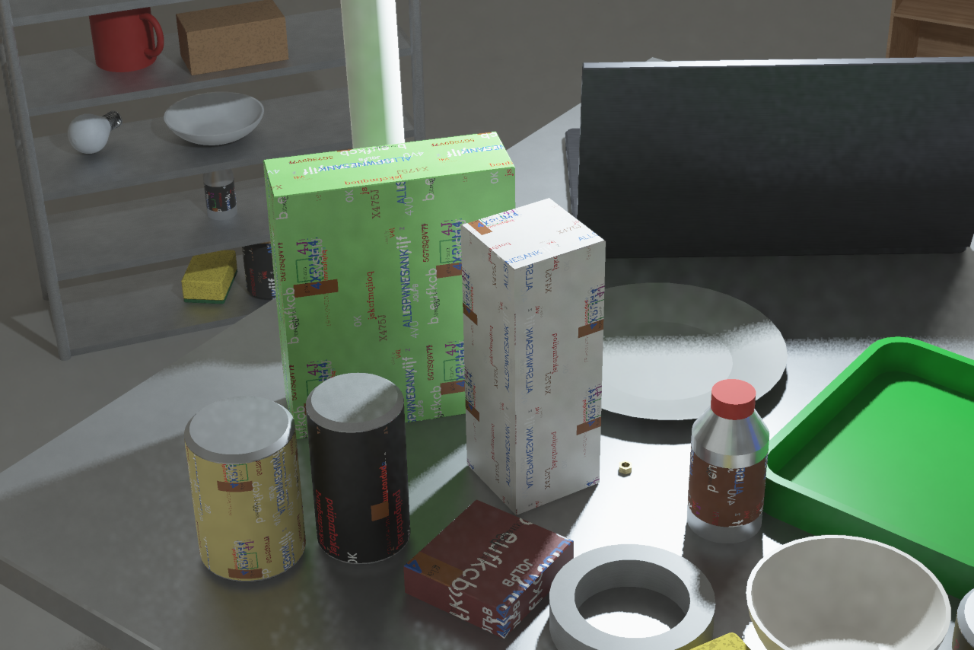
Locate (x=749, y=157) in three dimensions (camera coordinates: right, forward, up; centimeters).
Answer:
(21.9, 146.5, 14.0)

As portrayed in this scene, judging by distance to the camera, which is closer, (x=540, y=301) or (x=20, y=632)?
(x=540, y=301)

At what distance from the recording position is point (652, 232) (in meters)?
1.533

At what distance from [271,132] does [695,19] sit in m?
1.319

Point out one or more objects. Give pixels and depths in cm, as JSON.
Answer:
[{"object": "can", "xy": [246, 488], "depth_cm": 115.5}, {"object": "plate", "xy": [682, 348], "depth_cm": 142.9}]

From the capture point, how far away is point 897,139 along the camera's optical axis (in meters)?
1.450

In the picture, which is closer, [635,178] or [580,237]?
[580,237]

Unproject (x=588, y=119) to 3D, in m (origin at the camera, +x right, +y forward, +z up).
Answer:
(0.083, 1.430, 0.167)

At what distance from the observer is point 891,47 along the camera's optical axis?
9.864 feet

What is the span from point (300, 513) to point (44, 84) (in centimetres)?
144.1

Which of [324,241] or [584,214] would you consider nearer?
[324,241]

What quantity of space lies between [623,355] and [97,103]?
4.124ft

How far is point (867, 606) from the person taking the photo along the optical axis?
3.803ft

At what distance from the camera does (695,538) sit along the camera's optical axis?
1.236 m

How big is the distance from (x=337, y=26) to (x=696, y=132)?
4.227 feet

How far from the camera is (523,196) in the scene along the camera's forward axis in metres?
1.656

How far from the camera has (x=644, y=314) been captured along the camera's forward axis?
146.8 cm

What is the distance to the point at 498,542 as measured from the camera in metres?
1.197
